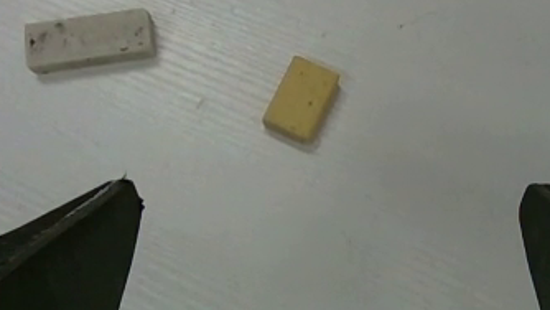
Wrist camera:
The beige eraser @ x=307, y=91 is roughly 23 millimeters across.
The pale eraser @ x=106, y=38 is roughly 21 millimeters across.
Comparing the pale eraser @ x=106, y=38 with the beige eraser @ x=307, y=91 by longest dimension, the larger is the pale eraser.
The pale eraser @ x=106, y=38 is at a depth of 280 millimeters.
